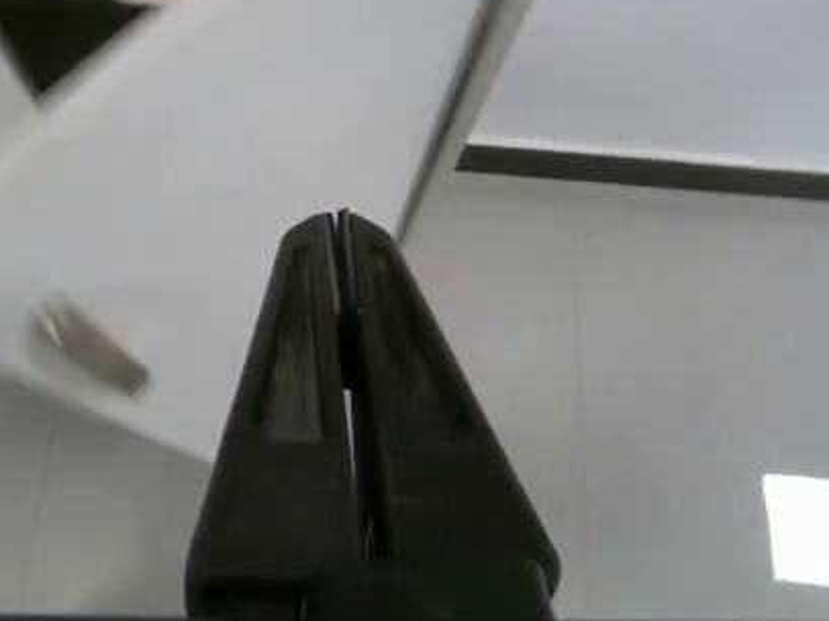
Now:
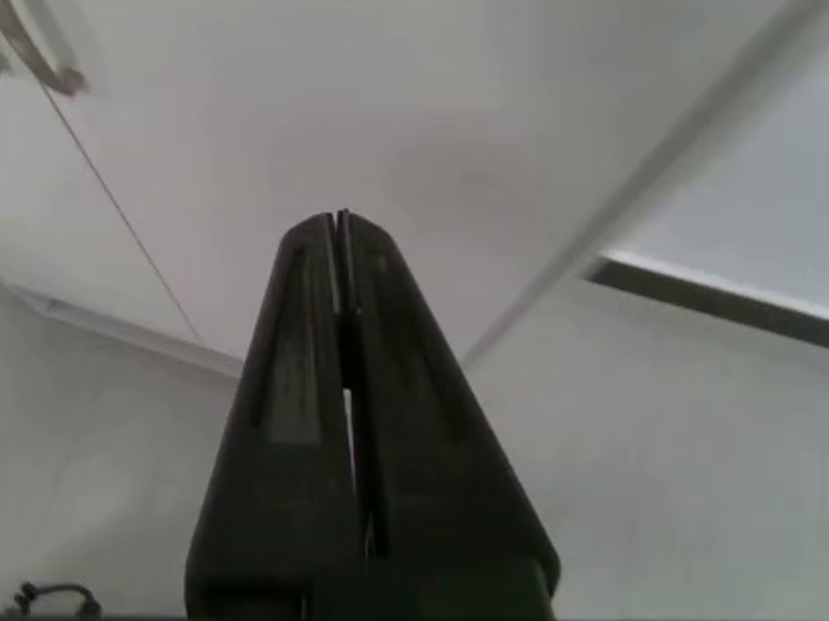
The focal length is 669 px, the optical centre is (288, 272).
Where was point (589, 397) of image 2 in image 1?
[525, 294]
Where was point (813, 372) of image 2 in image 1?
[709, 235]
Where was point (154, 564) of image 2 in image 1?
[159, 530]
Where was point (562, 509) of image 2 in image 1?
[520, 397]
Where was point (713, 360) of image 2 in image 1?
[625, 241]
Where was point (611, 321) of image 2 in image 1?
[532, 224]
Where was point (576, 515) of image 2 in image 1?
[534, 400]
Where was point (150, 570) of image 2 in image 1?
[157, 536]
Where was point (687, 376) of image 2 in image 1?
[605, 260]
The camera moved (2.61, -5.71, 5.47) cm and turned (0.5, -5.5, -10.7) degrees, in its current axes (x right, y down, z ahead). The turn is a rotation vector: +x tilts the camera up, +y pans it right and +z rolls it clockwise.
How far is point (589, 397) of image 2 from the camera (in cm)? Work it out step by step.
Match in image 1: (525, 294)
Lens distortion: small
Corrected for the turn = (525, 294) rotated by (-0.5, 5.5, 10.7) degrees = (591, 352)
Shift in y = 352 - 397 = -45 px
Pixels from centre = 352 - 272 = 80 px
Depth = (focal length * move down - pixels from centre * move ahead) / shift = (669 * (-5.71) - 80 * 5.47) / (-45) = (-3819.99 - 437.6) / (-45) = -4257.59 / (-45) = 94.6 cm
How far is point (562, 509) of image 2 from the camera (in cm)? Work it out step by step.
Match in image 1: (520, 397)
Lens distortion: small
Corrected for the turn = (520, 397) rotated by (-0.5, 5.5, 10.7) degrees = (565, 456)
Shift in y = 456 - 509 = -53 px
Pixels from centre = 456 - 272 = 184 px
Depth = (focal length * move down - pixels from centre * move ahead) / shift = (669 * (-5.71) - 184 * 5.47) / (-53) = (-3819.99 - 1006.48) / (-53) = -4826.47 / (-53) = 91.1 cm
